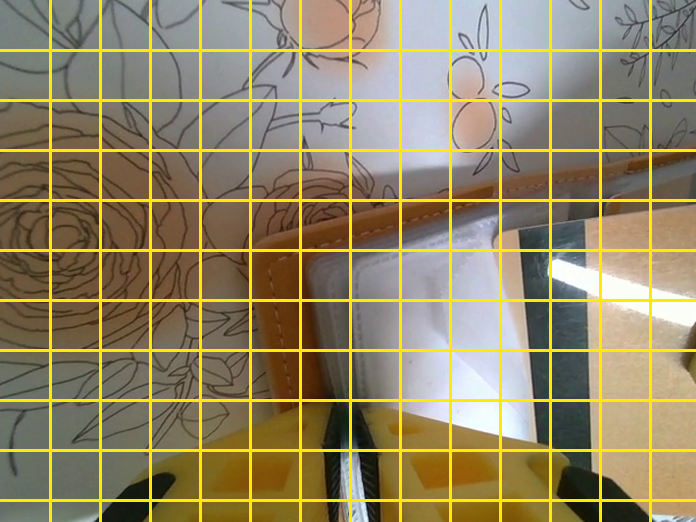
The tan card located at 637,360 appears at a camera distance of 0.097 metres.
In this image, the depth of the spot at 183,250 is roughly 0.078 metres.
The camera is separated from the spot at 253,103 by 0.075 metres.
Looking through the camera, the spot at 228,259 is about 0.082 metres away.
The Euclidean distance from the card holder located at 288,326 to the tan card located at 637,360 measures 0.076 metres.
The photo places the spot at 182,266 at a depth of 0.078 metres.
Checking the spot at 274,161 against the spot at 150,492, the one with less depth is the spot at 150,492.
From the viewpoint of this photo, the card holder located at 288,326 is 0.086 metres away.
